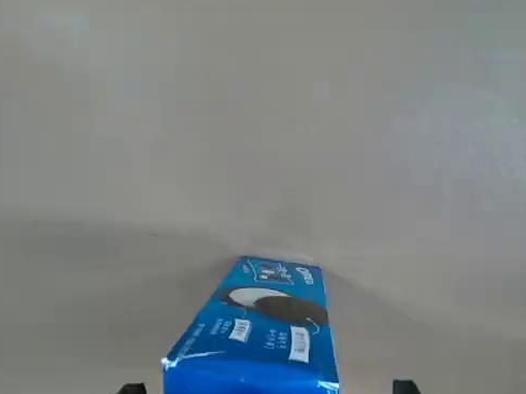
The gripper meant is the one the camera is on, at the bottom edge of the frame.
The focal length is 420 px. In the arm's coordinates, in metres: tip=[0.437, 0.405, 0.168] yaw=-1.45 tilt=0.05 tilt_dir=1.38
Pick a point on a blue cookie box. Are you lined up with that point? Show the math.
Blue cookie box: at (257, 355)
Spot straight below the gripper: (274, 384)
Error right in the picture ~ -0.005 m
Error up in the picture ~ 0.015 m
Picture right, in the arm's axes = (cos(yaw), sin(yaw)) = (cos(-1.45), sin(-1.45)) = (0.121, -0.993)
Picture up, in the arm's axes = (-sin(yaw), cos(yaw)) = (0.993, 0.121)
Move = error right * picture right + error up * picture up = -0.005 * (0.121, -0.993) + 0.015 * (0.993, 0.121) = (0.014, 0.007) m
New position = tip + move = (0.437, 0.405) + (0.014, 0.007) = (0.451, 0.412) m
Distance to move = sqrt(0.014**2 + 0.007**2) = 0.016 m
Lined up (within 0.02 m)? 0.016 < 0.02, so yes
